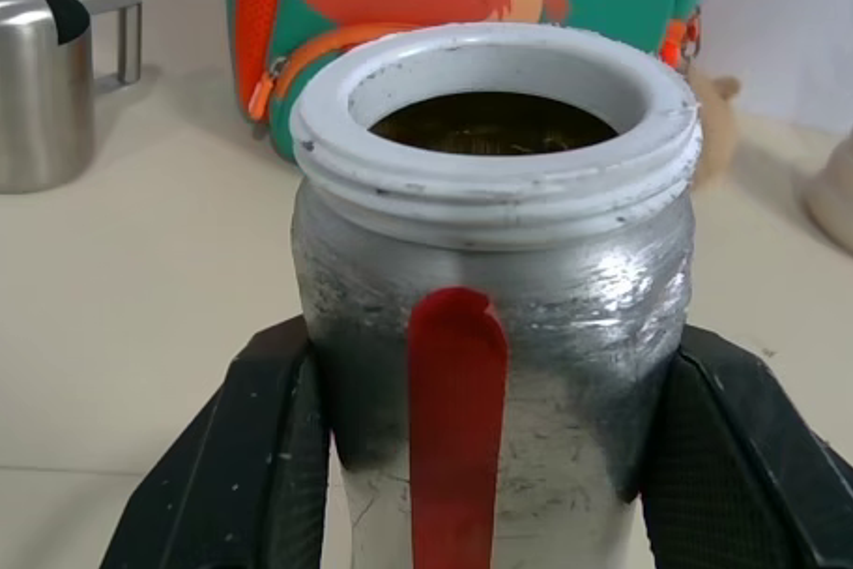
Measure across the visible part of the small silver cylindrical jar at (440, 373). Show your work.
True span ~ 3.7 cm
Edges: (320, 373), (663, 373)
Span in the image = 663 - 320 = 343 px
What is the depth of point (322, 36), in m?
0.358
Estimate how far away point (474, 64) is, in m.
0.087
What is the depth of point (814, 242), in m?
0.512
